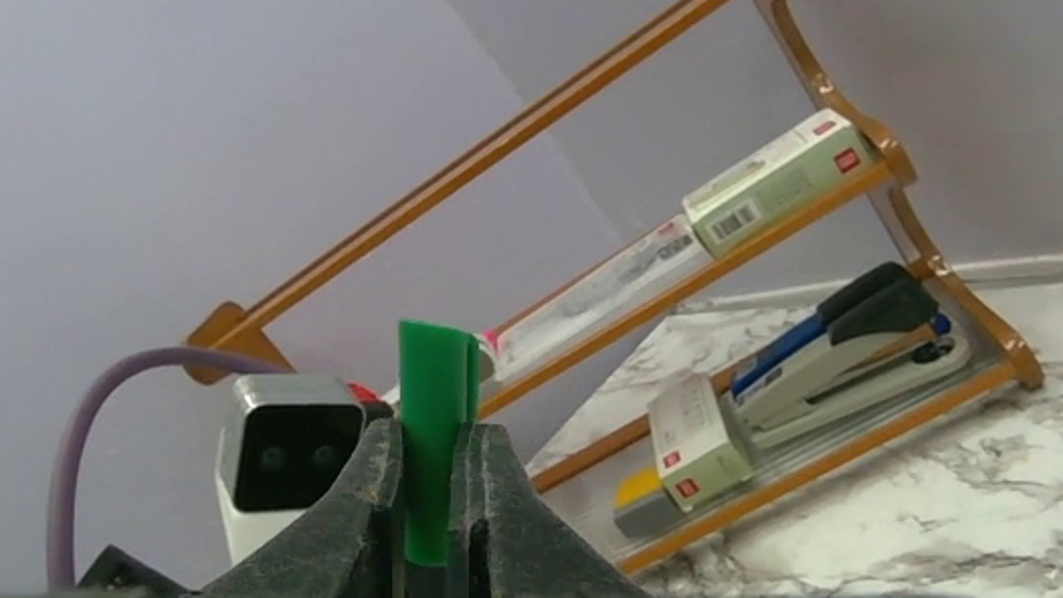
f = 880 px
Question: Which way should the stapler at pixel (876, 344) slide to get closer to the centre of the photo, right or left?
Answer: left

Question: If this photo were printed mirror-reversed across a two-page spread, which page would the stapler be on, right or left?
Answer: left

